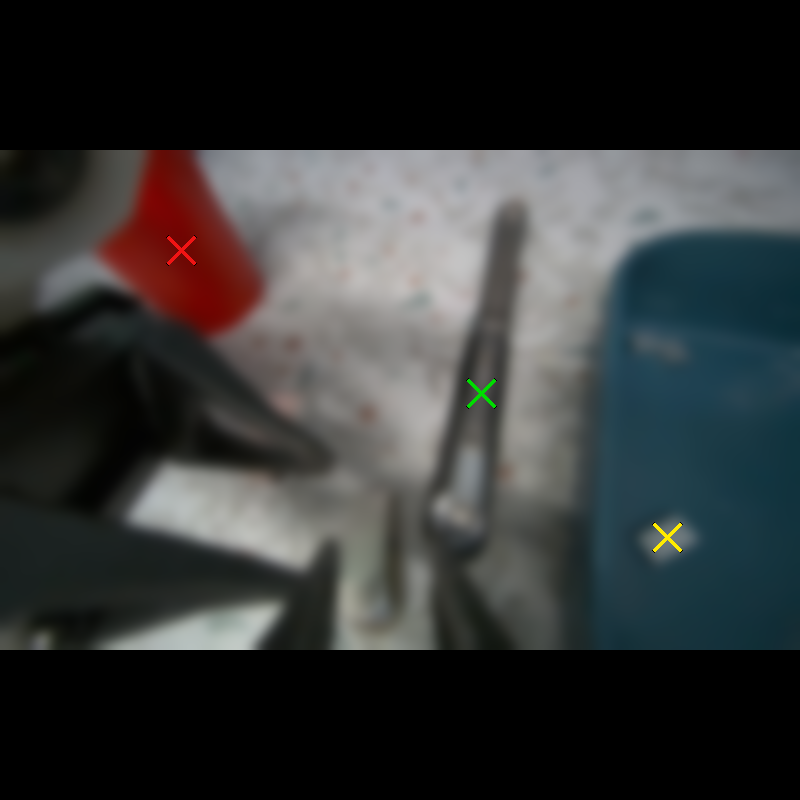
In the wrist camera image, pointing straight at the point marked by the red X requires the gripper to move up.
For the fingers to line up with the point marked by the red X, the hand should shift 162 mm left.
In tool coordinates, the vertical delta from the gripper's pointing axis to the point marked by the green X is 8 mm up.
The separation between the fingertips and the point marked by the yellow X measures 154 mm.
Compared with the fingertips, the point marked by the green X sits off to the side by 62 mm right.
